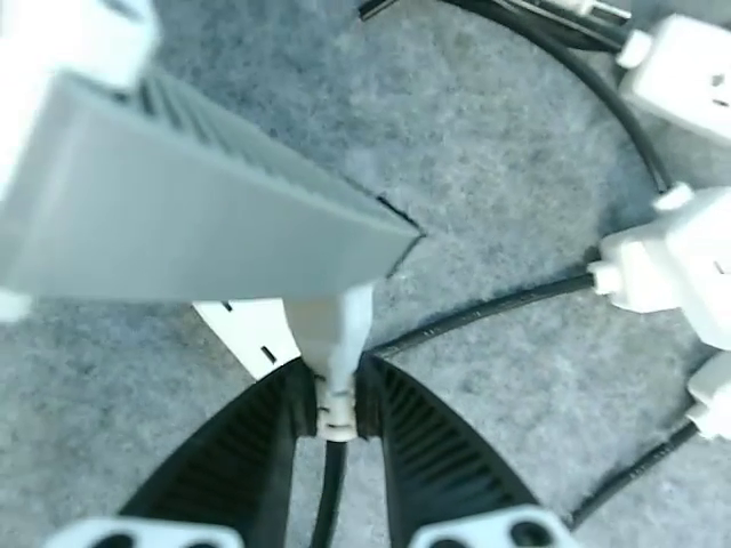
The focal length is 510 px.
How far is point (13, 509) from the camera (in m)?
0.180
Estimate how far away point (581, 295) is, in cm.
20.2
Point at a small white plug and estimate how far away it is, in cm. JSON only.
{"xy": [709, 385], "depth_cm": 19.6}
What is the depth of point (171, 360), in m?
0.186
